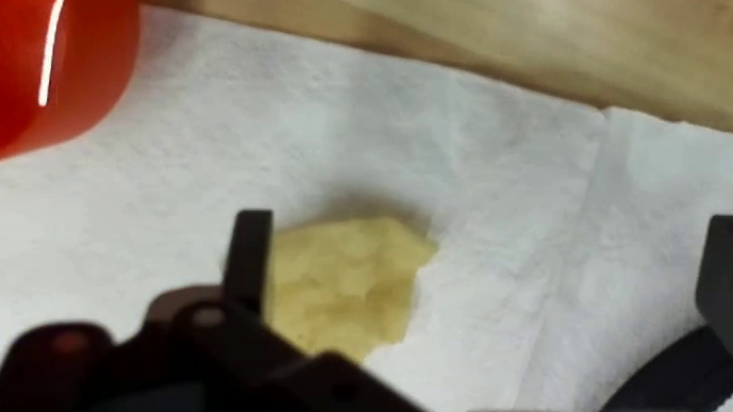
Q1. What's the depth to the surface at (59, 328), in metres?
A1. 0.107

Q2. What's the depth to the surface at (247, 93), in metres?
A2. 0.197

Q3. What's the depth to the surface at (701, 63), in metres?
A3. 0.191

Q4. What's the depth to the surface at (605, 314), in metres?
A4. 0.218

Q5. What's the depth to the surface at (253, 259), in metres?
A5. 0.135

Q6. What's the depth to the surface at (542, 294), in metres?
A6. 0.217

